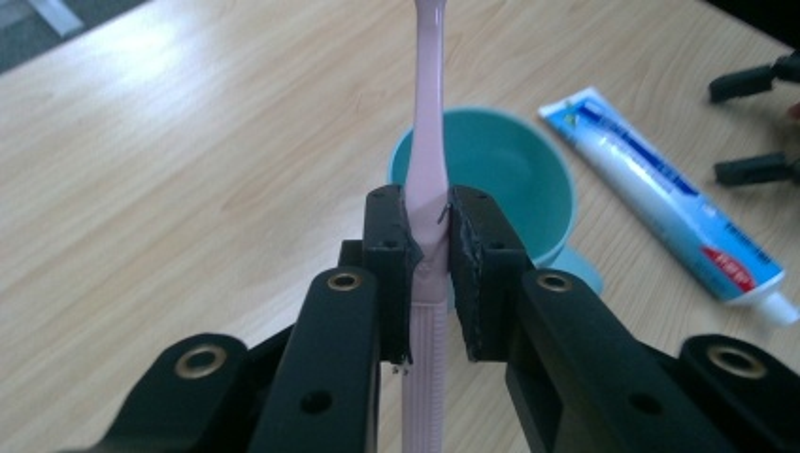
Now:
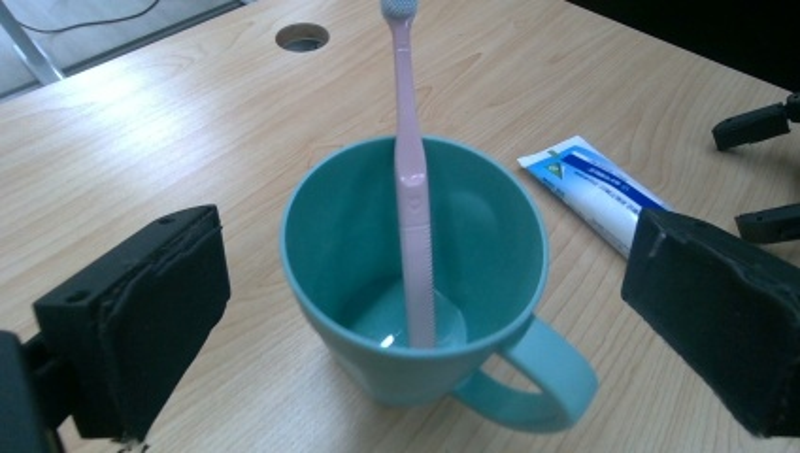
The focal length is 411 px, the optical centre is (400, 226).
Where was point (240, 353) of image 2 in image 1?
[321, 267]
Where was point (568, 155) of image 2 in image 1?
[582, 107]
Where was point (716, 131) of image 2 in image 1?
[711, 86]
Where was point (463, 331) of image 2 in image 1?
hidden
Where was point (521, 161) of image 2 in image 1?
[541, 111]
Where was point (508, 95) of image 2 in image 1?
[531, 44]
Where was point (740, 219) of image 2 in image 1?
[717, 166]
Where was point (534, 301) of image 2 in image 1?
[568, 230]
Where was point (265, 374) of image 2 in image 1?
hidden
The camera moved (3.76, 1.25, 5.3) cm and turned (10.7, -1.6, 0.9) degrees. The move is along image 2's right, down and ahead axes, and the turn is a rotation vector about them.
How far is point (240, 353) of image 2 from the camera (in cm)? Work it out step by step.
Match in image 1: (321, 267)
Lens distortion: small
With the camera's turn undone = (321, 267) rotated by (-10.7, 1.6, -0.9) degrees = (331, 348)
Shift in x = 331 - 240 = 91 px
Pixels from centre = 331 - 400 = -69 px
Depth = (focal length * move right - pixels from centre * move ahead) / shift = (411 * 3.76 - (-69) * 5.3) / 91 = (1545.36 - (-365.7)) / 91 = 1911.06 / 91 = 21.0 cm
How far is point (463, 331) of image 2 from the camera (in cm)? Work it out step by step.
Match in image 1: hidden, so can't triangulate
Depth by eye ≈ 21.0 cm
